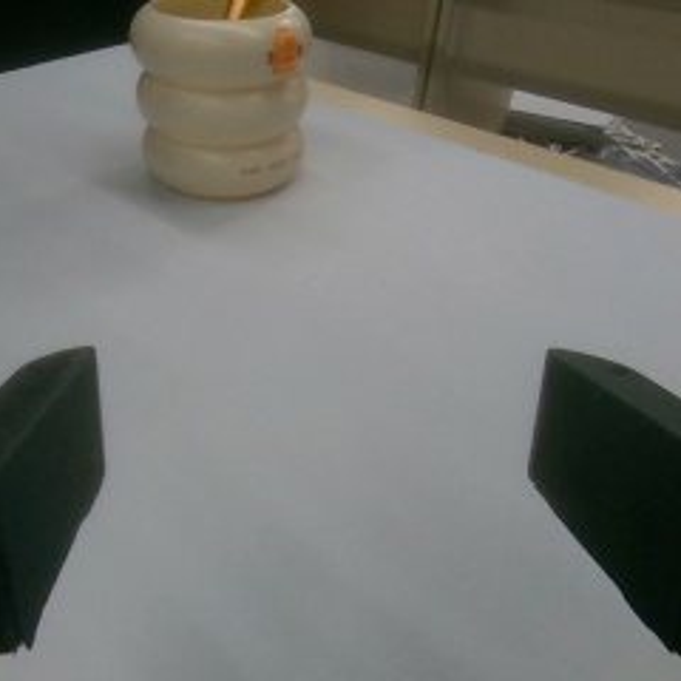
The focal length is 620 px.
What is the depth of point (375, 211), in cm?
37.2
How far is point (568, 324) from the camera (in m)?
0.290
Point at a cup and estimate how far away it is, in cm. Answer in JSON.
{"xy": [222, 86], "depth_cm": 33.2}
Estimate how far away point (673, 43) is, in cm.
133.4
